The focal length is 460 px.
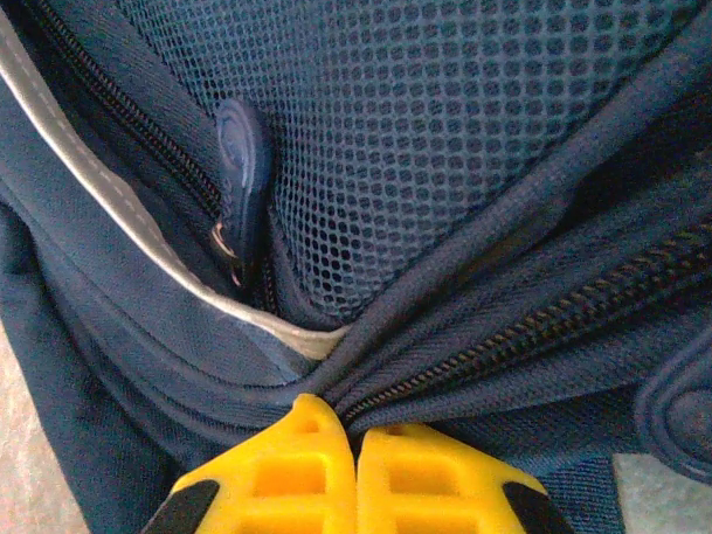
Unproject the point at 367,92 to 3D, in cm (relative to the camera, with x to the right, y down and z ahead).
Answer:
(0.2, -2.9, 7.4)

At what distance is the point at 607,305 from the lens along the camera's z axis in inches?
2.56

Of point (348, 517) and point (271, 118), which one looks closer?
point (348, 517)

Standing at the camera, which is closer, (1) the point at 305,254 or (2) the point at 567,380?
(2) the point at 567,380

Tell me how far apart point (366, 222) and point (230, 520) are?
0.049 m

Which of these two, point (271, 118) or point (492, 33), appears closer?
point (492, 33)

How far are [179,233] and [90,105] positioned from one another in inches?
1.75

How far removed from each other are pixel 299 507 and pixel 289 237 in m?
0.054

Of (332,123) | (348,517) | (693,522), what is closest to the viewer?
(348,517)

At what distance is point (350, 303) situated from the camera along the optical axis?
87 mm

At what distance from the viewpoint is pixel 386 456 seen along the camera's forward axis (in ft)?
0.233

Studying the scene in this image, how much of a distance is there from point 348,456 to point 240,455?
17mm

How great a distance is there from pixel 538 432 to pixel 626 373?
2.2 centimetres

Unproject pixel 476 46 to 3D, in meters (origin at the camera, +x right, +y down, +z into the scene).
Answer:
(0.017, -0.031, 0.063)

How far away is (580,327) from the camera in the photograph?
2.63 inches

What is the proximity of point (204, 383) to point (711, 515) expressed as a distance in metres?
0.128

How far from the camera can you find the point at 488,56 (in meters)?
0.063

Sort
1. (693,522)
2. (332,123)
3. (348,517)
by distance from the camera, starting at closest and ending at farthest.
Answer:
(348,517) → (332,123) → (693,522)

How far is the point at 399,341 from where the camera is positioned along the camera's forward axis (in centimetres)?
8.2

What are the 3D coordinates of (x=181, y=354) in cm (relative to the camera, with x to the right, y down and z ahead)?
(-5.1, 2.6, 13.5)

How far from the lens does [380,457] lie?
7.1cm

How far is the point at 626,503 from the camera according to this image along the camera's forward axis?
111 mm

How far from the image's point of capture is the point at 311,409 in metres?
0.087
